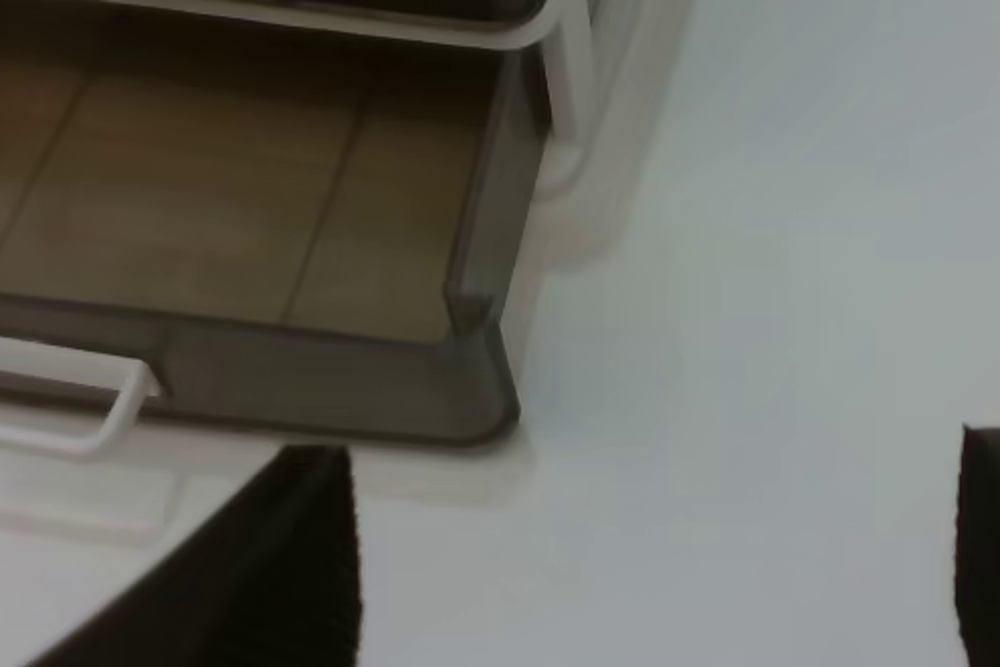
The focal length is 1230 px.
Prompt: Is the handle at (x=61, y=405) right of the gripper or left of it? Tell me briefly.
Response: Pretty sure it's left.

Prompt: Is the gripper going to be short of the handle at (x=61, y=405) even after moving 0.2 m in the direction it points? Yes or no?
Response: yes

